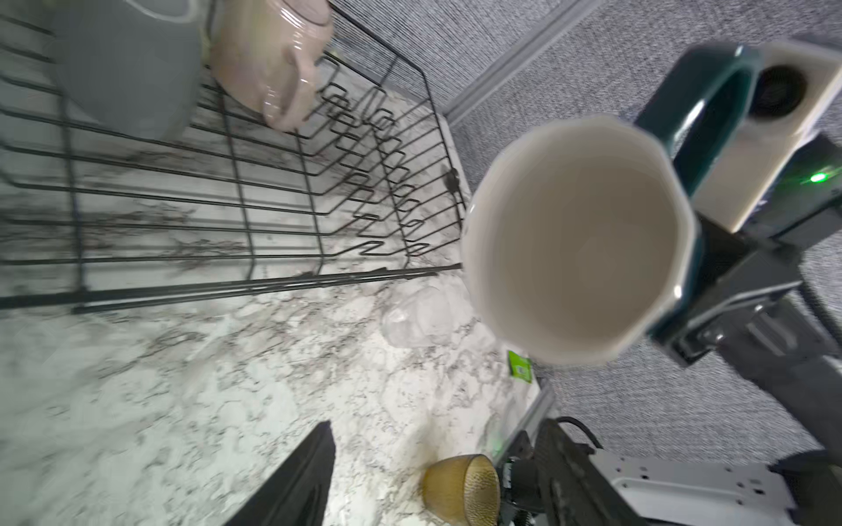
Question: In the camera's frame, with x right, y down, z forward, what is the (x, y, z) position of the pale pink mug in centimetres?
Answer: (-14.4, -19.7, 26.9)

